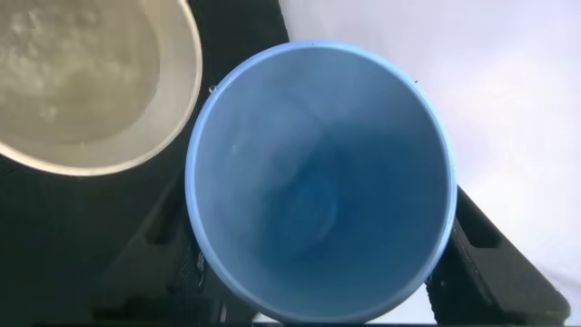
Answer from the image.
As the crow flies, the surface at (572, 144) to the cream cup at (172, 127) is 48 cm.
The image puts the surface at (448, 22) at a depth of 33 cm.
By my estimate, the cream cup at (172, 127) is 13 cm from the camera.
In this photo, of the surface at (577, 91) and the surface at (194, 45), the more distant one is the surface at (577, 91).
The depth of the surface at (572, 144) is 37 cm.
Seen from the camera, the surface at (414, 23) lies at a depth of 32 cm.
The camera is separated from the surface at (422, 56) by 33 cm.
